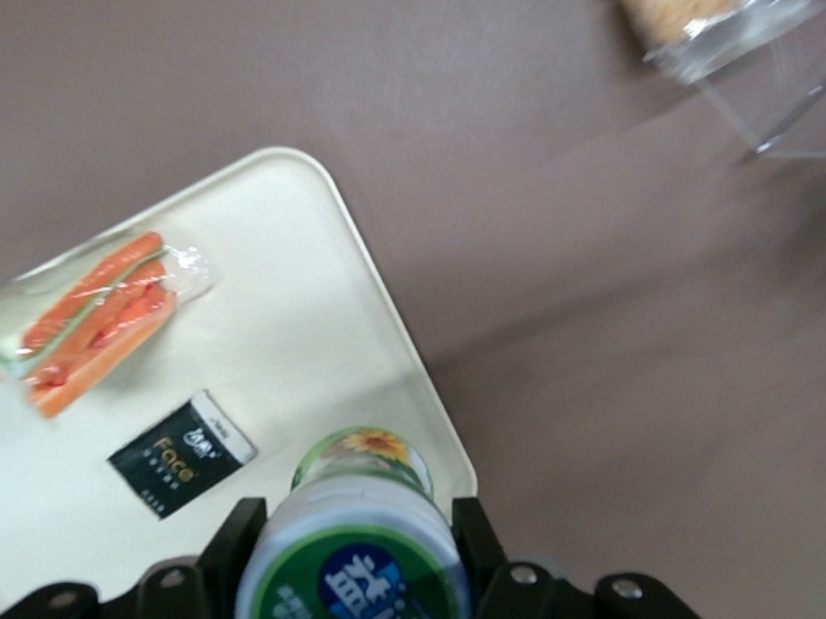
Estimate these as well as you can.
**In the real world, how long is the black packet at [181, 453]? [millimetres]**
about 74 millimetres

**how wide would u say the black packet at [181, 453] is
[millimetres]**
about 52 millimetres

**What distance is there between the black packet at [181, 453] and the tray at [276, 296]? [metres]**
about 0.114 metres

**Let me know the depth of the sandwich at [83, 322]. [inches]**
about 11.1 inches

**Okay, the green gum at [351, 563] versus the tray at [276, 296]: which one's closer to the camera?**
the green gum

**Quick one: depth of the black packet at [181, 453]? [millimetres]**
about 344 millimetres

